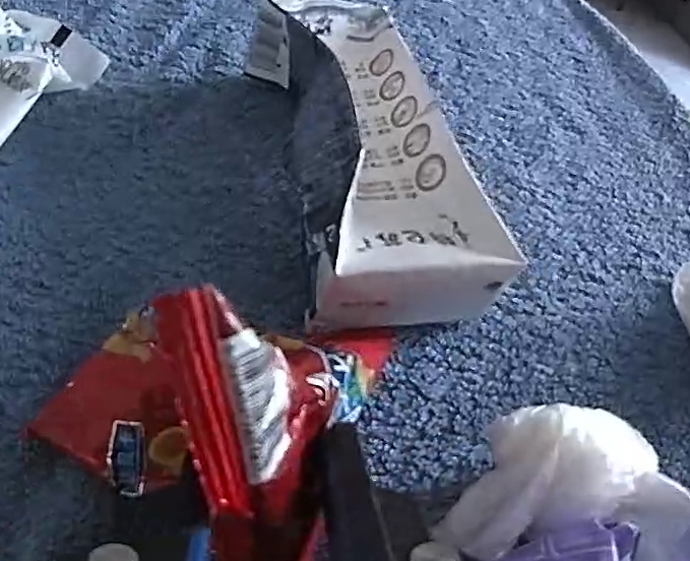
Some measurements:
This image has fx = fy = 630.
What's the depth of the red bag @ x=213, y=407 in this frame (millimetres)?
101 mm

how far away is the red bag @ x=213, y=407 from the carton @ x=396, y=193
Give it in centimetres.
8.1 cm

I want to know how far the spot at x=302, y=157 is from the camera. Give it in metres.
0.184 m

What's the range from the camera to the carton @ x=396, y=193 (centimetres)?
15.9 cm

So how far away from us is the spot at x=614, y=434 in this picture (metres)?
0.138 m

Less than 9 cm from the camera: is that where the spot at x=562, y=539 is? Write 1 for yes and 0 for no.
0

